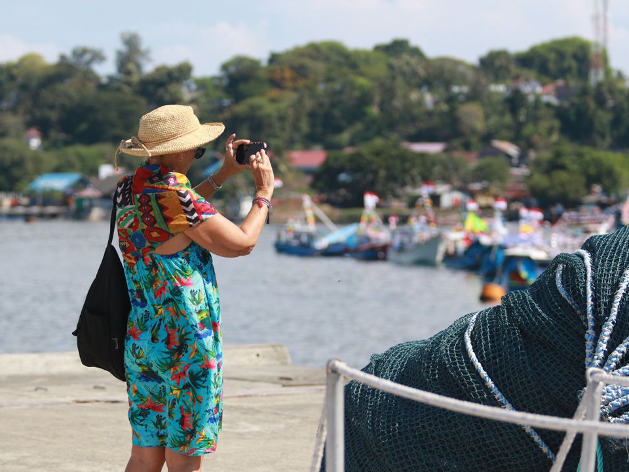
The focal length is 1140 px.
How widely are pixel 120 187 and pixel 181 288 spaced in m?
0.45

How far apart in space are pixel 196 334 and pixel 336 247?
5188 centimetres

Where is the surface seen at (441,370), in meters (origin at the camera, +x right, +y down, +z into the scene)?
(0.44, 0.46, 3.87)

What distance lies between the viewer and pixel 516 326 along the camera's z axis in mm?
3815

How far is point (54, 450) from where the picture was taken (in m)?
5.53

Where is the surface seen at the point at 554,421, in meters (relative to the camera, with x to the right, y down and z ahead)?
(0.52, 0.40, 2.47)

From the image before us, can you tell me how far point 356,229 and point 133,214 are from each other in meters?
53.6

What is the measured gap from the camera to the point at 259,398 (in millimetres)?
7183

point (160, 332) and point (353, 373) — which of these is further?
point (160, 332)

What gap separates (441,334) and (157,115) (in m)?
1.28

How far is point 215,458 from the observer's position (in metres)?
5.43

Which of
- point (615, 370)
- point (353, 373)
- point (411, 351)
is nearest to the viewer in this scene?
point (353, 373)

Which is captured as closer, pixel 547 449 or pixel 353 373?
pixel 353 373

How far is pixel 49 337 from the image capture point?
25.1m

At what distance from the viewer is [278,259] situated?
56.6 m

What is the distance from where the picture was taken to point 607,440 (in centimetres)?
350

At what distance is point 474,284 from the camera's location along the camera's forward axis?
4208cm

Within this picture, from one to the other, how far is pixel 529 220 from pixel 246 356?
3976cm

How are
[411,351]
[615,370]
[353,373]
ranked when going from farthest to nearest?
[411,351] → [615,370] → [353,373]

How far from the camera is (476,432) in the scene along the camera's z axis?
12.1 feet

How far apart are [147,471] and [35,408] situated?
2996mm

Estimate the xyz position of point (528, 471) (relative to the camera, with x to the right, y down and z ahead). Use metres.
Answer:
(0.69, 0.76, 3.64)
